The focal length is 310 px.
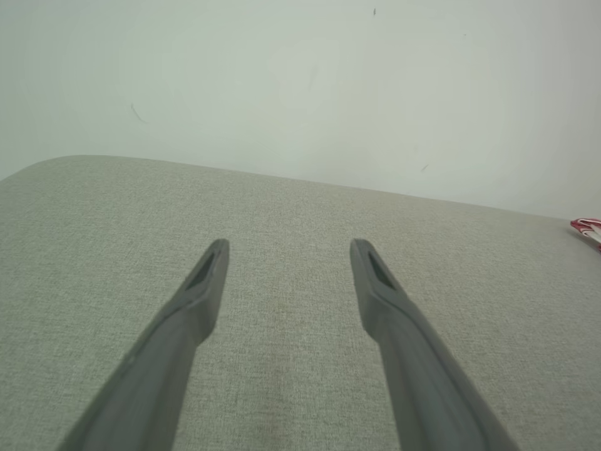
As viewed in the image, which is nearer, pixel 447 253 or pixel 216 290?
pixel 216 290

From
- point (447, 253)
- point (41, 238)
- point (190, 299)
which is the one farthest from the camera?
point (447, 253)

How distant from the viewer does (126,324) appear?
0.19 metres

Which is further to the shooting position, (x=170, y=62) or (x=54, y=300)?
(x=170, y=62)

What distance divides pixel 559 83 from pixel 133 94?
0.75 m

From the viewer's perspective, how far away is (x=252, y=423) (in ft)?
0.53

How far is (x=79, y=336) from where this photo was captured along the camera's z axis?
0.590ft

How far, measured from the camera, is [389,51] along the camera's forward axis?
49.1cm

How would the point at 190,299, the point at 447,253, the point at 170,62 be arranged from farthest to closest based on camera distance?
the point at 170,62, the point at 447,253, the point at 190,299

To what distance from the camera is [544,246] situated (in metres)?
0.38

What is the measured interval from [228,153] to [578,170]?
0.71 m

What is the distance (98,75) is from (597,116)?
910mm

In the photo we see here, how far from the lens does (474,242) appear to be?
35.0cm

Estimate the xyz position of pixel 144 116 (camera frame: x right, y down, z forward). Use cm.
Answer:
(-28.1, -19.7, 52.5)

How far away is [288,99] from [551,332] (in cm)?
46.8

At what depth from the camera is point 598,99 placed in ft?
1.81

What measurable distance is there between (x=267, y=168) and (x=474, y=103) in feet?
1.28

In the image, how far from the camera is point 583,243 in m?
0.42

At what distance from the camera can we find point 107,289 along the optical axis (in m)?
0.21

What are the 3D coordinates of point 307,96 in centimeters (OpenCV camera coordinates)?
(1.2, -22.4, 52.3)

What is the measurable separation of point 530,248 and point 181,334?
16.58 inches

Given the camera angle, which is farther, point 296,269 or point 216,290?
point 296,269

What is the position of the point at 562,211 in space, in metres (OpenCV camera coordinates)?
(0.576, -0.031, 0.677)
